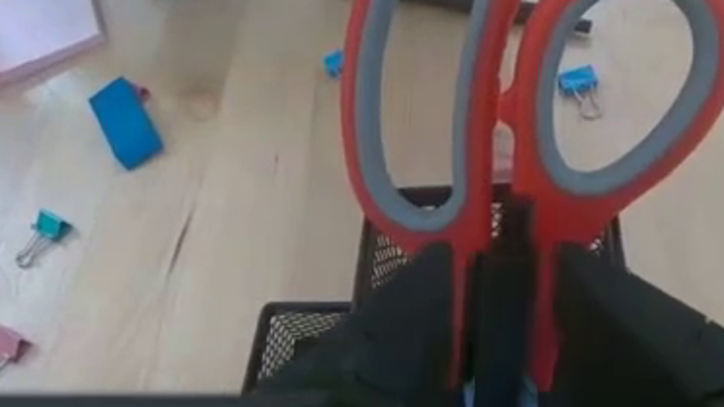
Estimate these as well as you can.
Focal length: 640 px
- Would you mind estimating how wide the blue eraser near <135, 141> is?
- 2.2 cm
- Which one is more distant from the lens: the blue eraser near <135, 141> or the scissors near <575, 199>?
- the blue eraser
